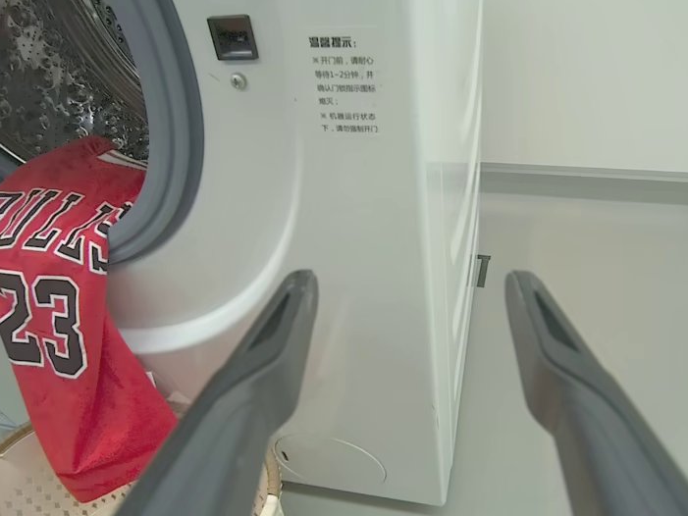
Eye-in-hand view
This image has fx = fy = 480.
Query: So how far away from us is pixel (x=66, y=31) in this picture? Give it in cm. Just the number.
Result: 69.2
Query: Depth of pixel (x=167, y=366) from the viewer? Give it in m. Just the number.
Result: 0.416
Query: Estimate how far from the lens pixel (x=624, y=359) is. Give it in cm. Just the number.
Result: 59.7
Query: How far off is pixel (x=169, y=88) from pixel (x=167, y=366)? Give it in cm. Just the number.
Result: 23.7
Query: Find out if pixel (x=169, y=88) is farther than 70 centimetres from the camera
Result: no
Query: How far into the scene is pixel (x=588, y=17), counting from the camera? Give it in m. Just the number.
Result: 0.693
